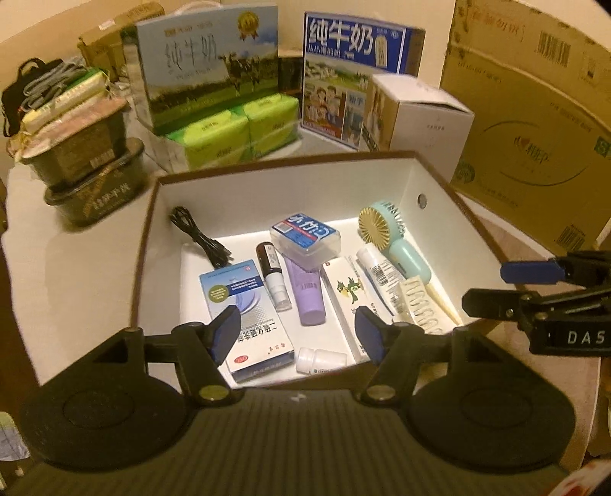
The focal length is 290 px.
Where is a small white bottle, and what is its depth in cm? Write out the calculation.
Position in the image: (321, 359)
Opposite edges: (294, 361), (348, 361)
Size in the image = 348 - 294 = 54 px
Real size ≈ 5.1 cm
Depth = focal length × real size / size in the image = 290 × 5.1 / 54 = 27.4 cm
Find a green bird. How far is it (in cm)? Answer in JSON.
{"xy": [349, 301], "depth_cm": 30.5}
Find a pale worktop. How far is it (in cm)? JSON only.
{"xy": [76, 275], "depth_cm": 33.7}
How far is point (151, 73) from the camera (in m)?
0.34
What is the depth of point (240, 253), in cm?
37.8
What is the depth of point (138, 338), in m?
0.08
